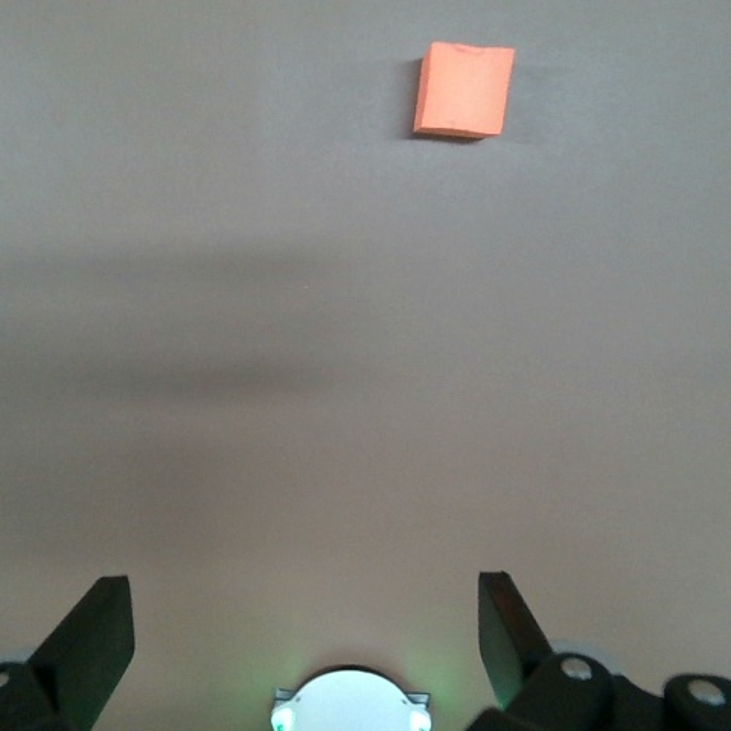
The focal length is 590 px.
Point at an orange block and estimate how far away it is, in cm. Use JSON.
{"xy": [465, 82], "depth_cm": 44.5}
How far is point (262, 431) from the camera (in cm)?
60.2
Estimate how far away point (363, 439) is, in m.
0.60
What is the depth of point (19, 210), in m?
0.54
